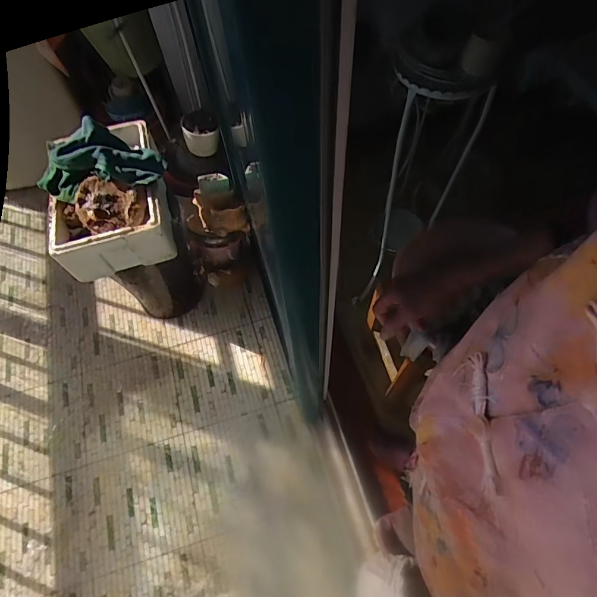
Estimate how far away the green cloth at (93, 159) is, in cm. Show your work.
Endpoints: (43, 171), (164, 171)
Physical size ≈ 29.9 cm
Apparent size = 164 − 43 = 121 px
Focal length ≈ 400 px
Distance from the camera = focal length × physical size ÷ apparent size = 400 × 29.9 ÷ 121 = 98.8 cm
